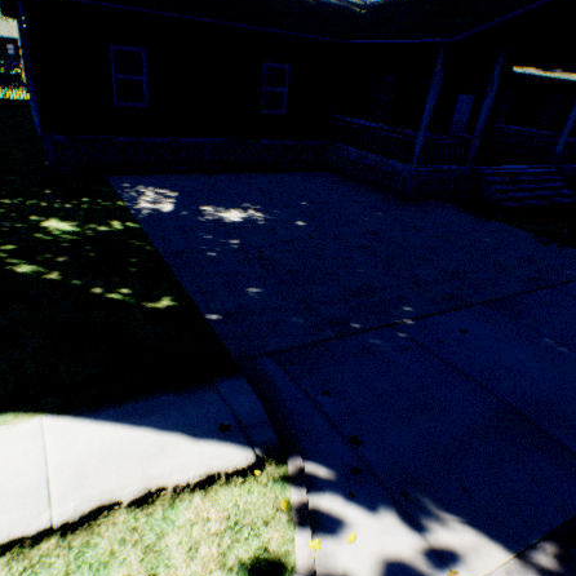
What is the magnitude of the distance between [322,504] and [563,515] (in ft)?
7.17

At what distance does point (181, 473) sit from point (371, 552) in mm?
1684

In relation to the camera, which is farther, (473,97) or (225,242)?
(473,97)

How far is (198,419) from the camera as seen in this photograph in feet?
13.6

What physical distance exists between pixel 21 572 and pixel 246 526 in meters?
1.58

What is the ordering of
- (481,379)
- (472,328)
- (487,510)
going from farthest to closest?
(472,328)
(481,379)
(487,510)

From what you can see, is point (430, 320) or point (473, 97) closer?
point (430, 320)

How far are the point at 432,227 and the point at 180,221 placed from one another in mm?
6629

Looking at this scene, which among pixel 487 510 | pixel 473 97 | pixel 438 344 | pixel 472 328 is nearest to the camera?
pixel 487 510

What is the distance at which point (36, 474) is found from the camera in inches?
132

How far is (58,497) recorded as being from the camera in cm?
319

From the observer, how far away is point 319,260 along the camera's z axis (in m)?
8.51

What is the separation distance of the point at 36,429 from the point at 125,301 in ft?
8.83

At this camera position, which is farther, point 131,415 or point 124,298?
point 124,298

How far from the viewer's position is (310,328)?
612cm

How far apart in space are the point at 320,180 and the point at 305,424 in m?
12.3

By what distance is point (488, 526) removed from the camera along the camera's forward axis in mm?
3566

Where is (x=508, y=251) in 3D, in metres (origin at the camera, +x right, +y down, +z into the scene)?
(5.29, -0.87, 10.33)

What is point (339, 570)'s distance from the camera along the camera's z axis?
307cm

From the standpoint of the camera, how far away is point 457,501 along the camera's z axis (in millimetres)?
3735

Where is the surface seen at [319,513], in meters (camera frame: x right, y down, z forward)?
(0.26, 1.91, 3.45)

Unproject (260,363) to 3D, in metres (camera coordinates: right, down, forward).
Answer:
(-0.37, 0.97, 5.22)

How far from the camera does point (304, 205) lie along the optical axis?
1200 centimetres
